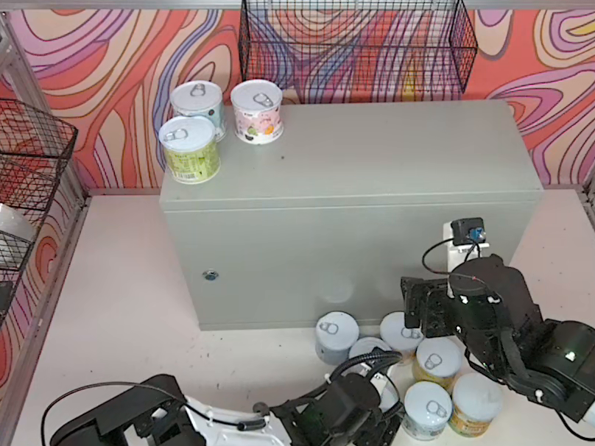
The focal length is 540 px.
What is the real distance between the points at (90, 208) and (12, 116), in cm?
29.5
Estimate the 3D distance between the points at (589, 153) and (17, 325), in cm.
125.5
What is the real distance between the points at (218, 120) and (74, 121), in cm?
48.5
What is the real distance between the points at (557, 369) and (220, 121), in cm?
55.6
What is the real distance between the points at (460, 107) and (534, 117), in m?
0.35
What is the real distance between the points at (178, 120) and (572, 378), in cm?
57.7
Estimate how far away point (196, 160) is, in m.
0.73
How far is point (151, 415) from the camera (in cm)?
52.1
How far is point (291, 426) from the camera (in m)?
0.67
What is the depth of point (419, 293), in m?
0.66
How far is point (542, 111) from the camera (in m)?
1.13
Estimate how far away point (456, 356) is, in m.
0.91
